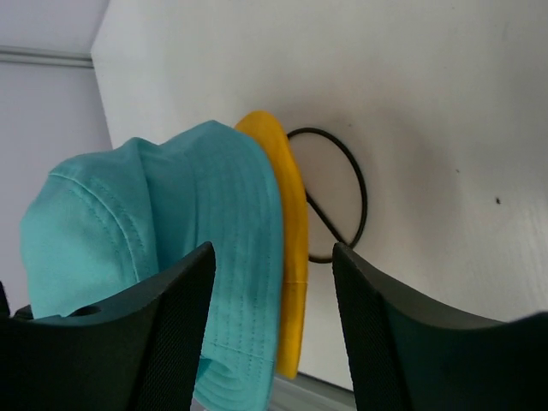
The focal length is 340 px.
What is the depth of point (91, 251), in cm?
16.7
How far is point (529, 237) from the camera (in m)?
0.215
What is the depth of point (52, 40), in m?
0.776
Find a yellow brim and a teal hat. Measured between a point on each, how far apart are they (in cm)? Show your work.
Yellow brim: pixel (292, 248), depth ≈ 18.8 cm
Teal hat: pixel (153, 240), depth ≈ 17.0 cm
Offset in the image plane ≈ 7.2 cm
Depth offset = 18.8 - 17.0 = 1.8 cm
Distance = √(offset in the image plane² + depth offset²) = √(7.2² + 1.8²) = 7.4 cm
